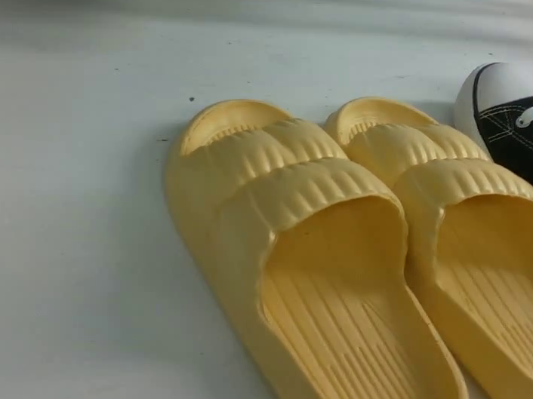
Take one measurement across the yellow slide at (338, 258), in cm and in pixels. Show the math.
True span ≈ 10.4 cm
Endpoints: (229, 320), (405, 221)
Span in the image = √((405 − 229)² + (320 − 221)²) = 202 px
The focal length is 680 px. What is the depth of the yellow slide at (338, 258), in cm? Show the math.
Distance from the camera = focal length × true span ÷ span in the image = 680 × 10.4 ÷ 202 = 35.0 cm
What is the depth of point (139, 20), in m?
0.503
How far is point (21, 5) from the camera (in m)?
0.475
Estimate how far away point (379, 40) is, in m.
0.583
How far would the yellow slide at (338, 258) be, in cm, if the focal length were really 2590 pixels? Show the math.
Distance from the camera = focal length × true span ÷ span in the image = 2590 × 10.4 ÷ 202 = 133.3 cm
